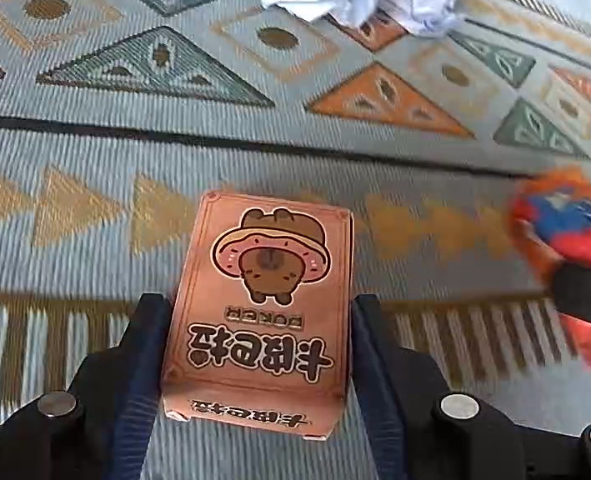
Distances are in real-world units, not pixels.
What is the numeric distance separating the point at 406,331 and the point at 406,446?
8.3 cm

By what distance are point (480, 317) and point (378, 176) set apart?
6.3cm

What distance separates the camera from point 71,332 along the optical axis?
4.60 inches

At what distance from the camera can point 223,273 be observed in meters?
0.12

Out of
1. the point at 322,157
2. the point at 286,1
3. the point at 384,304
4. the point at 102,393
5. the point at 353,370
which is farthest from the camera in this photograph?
the point at 286,1

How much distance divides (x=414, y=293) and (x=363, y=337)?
0.218 ft

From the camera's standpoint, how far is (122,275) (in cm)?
13.0

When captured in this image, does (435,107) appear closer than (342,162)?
No

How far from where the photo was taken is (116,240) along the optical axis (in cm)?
13.4

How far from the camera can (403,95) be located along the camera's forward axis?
21.9cm

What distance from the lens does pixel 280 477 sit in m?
0.12

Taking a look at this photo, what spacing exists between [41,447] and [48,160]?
9.8cm

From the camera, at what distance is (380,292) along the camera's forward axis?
0.16 m

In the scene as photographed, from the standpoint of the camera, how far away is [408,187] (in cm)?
18.8

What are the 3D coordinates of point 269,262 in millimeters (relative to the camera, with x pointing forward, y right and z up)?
(119, -6, -5)

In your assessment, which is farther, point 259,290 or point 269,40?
point 269,40

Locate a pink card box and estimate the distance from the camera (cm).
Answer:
(266,304), 11.2 cm

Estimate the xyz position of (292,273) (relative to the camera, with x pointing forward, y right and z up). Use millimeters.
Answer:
(118, -1, -8)
